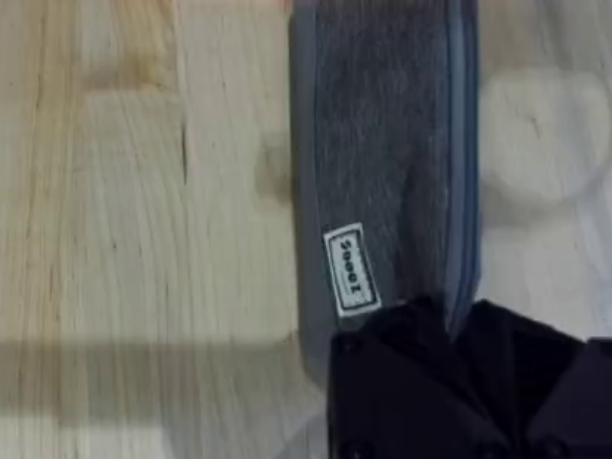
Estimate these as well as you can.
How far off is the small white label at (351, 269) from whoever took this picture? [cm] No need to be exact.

23 cm

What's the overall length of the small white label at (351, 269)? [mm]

38 mm

